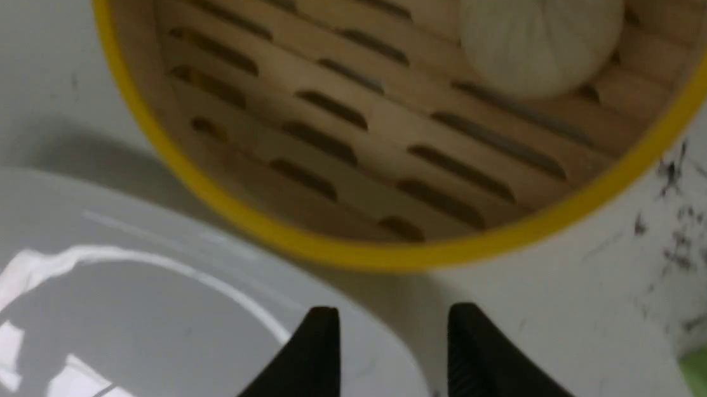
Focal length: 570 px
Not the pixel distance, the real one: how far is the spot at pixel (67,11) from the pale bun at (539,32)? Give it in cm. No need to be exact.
24cm

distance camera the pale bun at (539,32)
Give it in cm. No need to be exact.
21cm

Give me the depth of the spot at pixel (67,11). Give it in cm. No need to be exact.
30cm

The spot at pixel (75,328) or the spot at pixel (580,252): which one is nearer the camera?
the spot at pixel (580,252)

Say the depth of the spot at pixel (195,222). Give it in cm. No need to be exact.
26cm

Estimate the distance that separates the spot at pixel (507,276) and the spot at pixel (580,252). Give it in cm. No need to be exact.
3cm

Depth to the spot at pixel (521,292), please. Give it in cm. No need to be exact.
23cm

